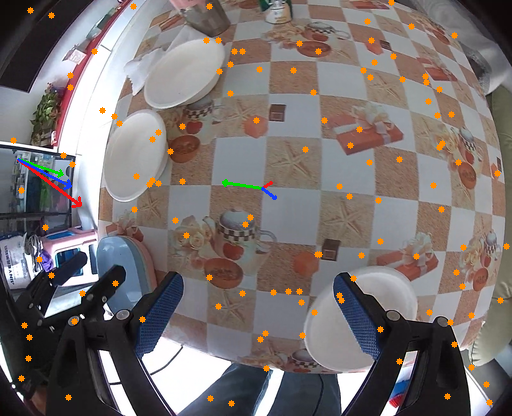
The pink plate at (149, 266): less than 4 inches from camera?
No

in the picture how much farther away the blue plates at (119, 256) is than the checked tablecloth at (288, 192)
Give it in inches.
1.8 inches

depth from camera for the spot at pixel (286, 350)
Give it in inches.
8.7 inches

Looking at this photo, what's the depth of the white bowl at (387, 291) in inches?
7.3 inches

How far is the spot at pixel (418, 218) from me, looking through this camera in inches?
7.2 inches

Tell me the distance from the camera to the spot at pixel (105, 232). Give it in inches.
11.2 inches

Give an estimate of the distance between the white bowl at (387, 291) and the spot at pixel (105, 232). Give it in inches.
17.5 inches

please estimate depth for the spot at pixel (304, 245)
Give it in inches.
8.5 inches

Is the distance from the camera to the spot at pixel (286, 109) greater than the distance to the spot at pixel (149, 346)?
Yes

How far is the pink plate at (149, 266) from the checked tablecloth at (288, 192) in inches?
8.2 inches

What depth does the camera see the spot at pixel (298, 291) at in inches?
8.7 inches

